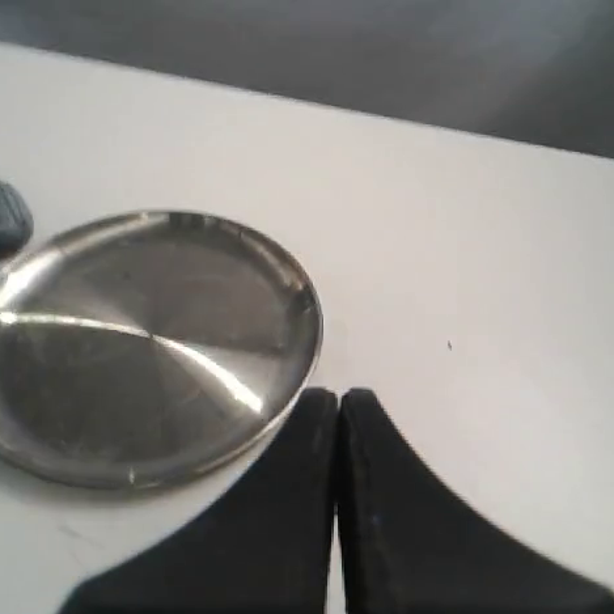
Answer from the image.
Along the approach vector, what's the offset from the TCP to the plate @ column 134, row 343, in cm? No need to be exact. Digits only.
34
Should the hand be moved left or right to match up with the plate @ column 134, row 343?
left
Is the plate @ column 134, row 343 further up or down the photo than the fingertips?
up
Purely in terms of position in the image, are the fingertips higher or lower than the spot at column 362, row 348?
lower
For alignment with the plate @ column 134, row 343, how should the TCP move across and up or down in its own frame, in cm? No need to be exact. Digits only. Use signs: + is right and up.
(-15, -14)
